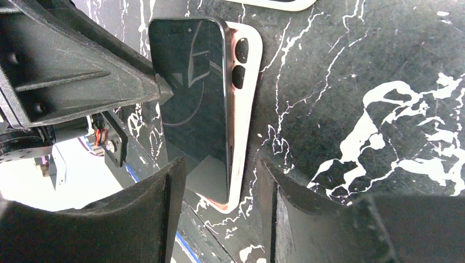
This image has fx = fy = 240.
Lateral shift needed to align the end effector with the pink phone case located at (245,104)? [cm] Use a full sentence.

Centering the tool tip on the pink phone case located at (245,104) calls for a sideways translation of 1.7 centimetres to the right.

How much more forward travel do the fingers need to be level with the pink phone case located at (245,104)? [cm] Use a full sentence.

The fingertips would draw level with the pink phone case located at (245,104) after a forward move of 3.7 centimetres.

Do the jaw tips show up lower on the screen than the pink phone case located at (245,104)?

Yes.

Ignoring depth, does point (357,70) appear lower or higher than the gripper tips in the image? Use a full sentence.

In the image, point (357,70) appears higher than the gripper tips.

